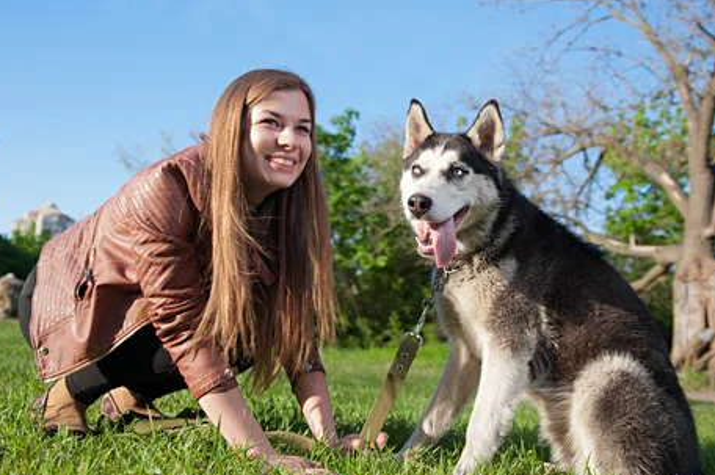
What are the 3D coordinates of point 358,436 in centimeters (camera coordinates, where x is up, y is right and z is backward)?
(-100, 0, -319)

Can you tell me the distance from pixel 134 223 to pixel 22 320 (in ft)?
4.15

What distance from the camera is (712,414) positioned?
847 cm

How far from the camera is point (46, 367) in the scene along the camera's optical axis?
3004 mm

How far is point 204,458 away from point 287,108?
1636mm

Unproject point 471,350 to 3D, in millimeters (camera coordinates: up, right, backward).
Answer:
(-627, 633, -3503)

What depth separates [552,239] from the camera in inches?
141

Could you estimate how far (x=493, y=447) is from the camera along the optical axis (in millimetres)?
3097

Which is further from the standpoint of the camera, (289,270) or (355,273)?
(355,273)

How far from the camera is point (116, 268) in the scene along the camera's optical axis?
9.69 ft

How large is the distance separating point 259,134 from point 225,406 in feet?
4.17

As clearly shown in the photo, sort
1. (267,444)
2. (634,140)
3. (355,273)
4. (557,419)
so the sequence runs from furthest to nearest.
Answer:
1. (355,273)
2. (634,140)
3. (557,419)
4. (267,444)

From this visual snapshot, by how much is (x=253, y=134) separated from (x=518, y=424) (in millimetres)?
3819

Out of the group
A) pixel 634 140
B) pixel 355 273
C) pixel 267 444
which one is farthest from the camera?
pixel 355 273

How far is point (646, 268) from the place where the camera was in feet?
65.8

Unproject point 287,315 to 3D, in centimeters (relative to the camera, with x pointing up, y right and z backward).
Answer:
(-41, -37, -333)

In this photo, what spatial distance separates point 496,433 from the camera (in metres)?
3.10

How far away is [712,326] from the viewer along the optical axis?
1258 cm

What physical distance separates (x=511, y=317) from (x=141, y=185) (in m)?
1.96

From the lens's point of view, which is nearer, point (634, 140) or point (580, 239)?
point (580, 239)

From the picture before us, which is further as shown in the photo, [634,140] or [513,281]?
[634,140]

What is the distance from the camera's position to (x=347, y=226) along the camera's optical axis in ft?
58.9

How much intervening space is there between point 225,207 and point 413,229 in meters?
1.16
